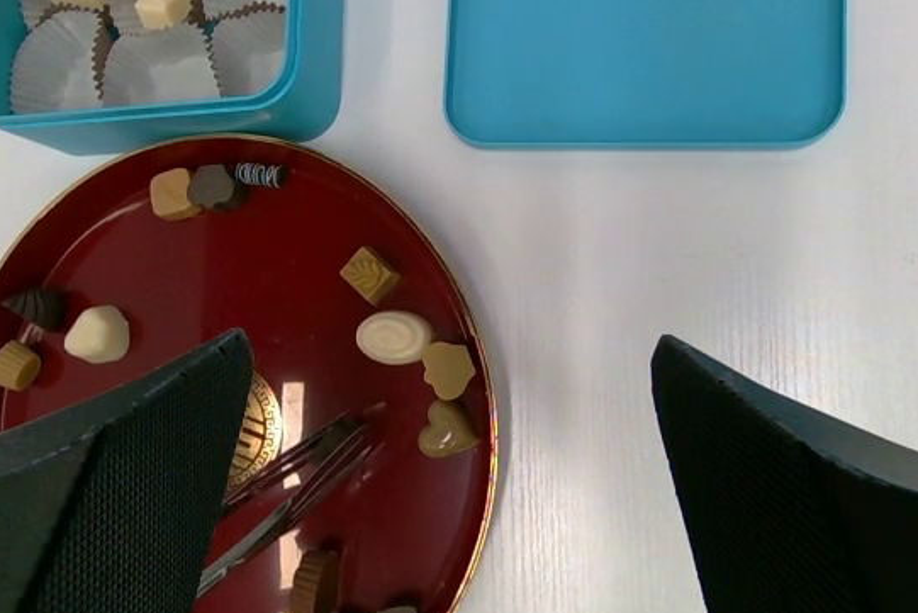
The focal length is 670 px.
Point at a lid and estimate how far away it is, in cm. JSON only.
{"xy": [640, 4], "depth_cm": 33.0}
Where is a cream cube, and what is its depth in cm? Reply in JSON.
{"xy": [162, 7], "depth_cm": 35.8}
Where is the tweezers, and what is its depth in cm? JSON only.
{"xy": [353, 449], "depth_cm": 33.2}
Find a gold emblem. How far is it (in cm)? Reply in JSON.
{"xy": [260, 433], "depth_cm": 34.3}
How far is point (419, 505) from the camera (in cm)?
32.2
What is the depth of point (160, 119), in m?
0.323
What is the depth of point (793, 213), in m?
0.305
